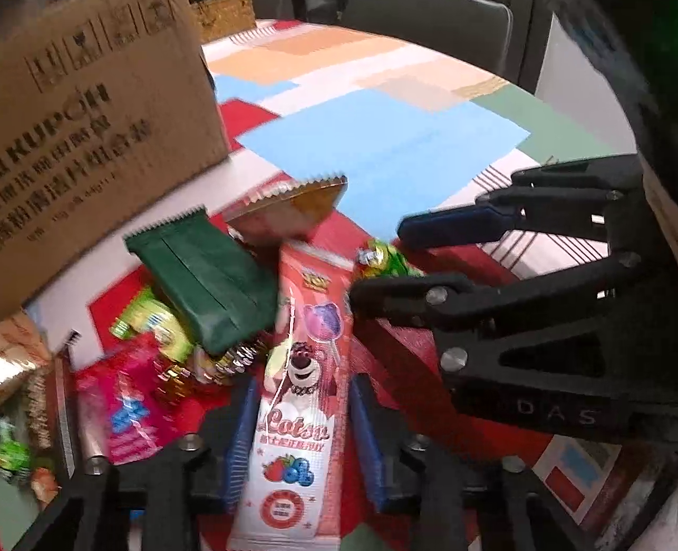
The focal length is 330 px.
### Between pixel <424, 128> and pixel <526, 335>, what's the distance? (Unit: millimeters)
Somewhere around 222 millimeters.

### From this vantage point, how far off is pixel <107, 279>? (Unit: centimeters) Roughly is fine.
Looks like 16 centimeters.

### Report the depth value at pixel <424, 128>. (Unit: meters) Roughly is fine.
I'd estimate 0.24 meters.

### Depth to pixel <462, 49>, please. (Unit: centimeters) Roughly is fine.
44 centimeters.

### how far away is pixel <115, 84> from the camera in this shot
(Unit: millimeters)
Depth: 121 millimeters.

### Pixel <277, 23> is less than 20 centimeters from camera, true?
no

